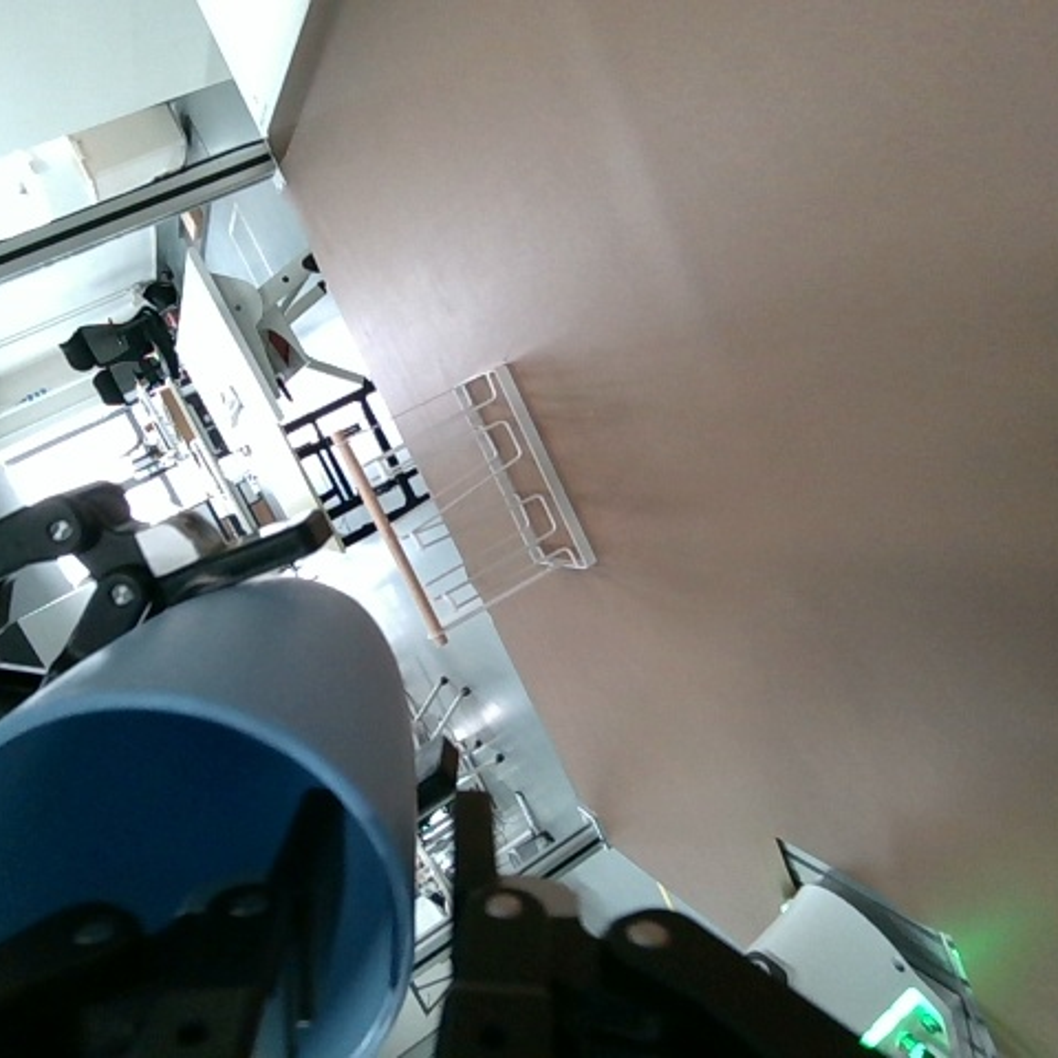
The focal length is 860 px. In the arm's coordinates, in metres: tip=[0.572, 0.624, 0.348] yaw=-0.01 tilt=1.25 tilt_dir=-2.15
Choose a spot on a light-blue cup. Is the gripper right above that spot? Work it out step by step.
Light-blue cup: at (137, 787)
Where the gripper would land: right of the image
Offset right in the image ≈ -0.048 m
Offset up in the image ≈ -0.026 m
Image right, in the arm's axes = (cos(yaw), sin(yaw)) = (cos(-0.01), sin(-0.01)) = (1.000, -0.010)
Image up, in the arm's axes = (-sin(yaw), cos(yaw)) = (0.010, 1.000)
Move = offset right × image right + offset up × image up = -0.048 × (1.000, -0.010) + (-0.026) × (0.010, 1.000) = (-0.048, -0.026) m
Target = tip + move = (0.572, 0.624) + (-0.048, -0.026) = (0.524, 0.598) m
Length of the move = √((-0.048)² + (-0.026)²) = 0.055 m
Lined up (within 0.02 m)? 0.055 ≥ 0.02, so no
